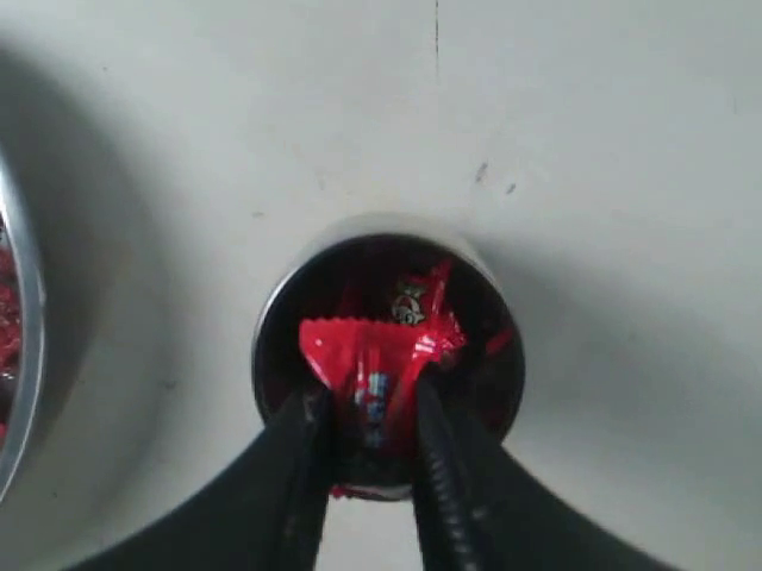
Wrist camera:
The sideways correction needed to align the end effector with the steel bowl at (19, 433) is 4.4 inches to the left.
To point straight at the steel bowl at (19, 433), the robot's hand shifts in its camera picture down.
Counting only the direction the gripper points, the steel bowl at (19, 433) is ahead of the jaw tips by 2.1 inches.
